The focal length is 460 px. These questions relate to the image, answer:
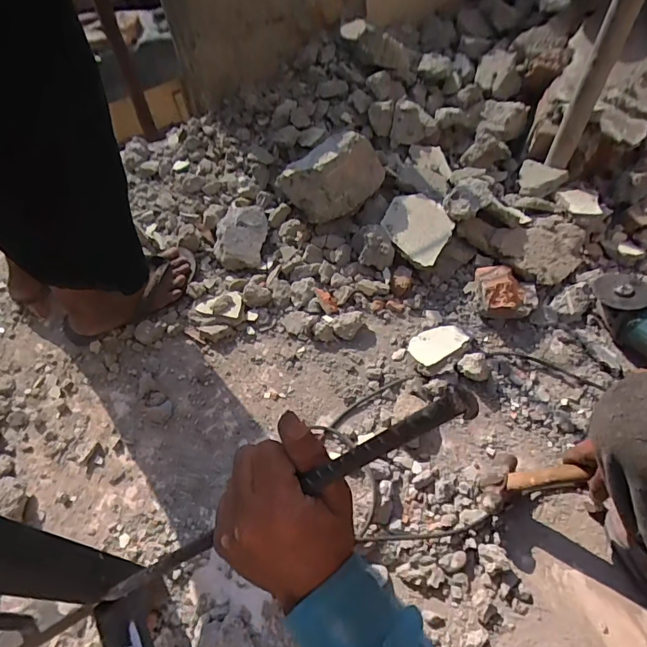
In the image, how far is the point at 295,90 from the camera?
1.07 m

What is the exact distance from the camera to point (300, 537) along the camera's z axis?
0.26 meters

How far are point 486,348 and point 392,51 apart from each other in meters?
0.75

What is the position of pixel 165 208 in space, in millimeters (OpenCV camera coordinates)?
(-346, -252, 1005)

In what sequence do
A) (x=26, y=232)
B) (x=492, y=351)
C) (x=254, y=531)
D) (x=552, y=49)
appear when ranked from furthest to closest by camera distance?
1. (x=552, y=49)
2. (x=492, y=351)
3. (x=26, y=232)
4. (x=254, y=531)

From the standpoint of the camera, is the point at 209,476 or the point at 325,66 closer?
the point at 209,476

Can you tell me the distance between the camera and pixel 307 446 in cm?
27.2

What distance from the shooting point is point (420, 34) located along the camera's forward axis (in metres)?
1.11

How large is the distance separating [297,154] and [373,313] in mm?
427

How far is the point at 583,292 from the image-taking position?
0.83 metres

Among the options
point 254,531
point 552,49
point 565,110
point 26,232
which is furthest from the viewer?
point 552,49

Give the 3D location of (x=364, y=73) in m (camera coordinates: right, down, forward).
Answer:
(0.092, -0.568, 1.043)

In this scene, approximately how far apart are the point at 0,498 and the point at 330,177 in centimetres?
72.8

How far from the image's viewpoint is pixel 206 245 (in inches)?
37.21

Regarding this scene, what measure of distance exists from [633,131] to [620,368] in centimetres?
49.1

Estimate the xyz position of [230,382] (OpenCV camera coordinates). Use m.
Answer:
(-0.160, 0.101, 0.786)

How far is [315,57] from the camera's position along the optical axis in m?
1.08

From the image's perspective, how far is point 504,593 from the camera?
58.8 cm

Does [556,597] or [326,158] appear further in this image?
[326,158]

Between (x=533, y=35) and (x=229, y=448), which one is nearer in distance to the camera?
(x=229, y=448)

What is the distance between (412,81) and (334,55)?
0.658 feet

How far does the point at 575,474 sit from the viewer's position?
0.57 metres

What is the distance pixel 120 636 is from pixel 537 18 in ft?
4.76
